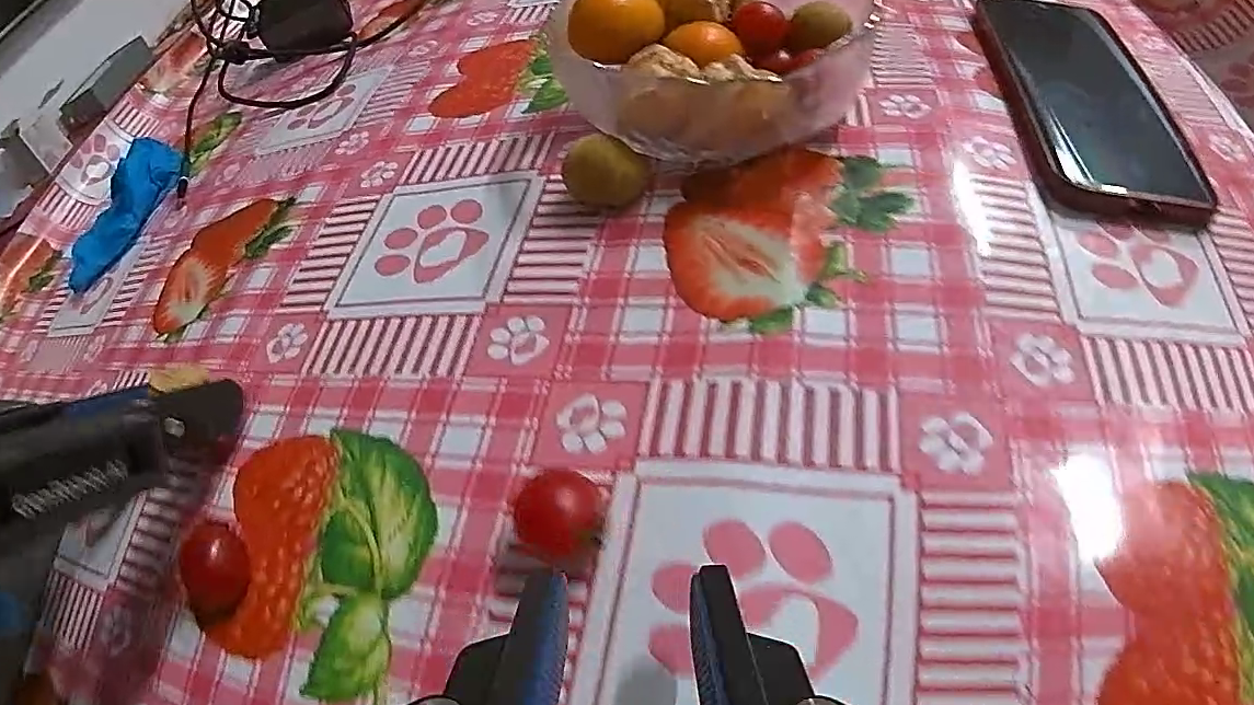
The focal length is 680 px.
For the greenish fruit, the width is three centimetres.
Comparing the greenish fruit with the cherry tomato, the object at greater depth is the greenish fruit.
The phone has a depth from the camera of twenty centimetres.
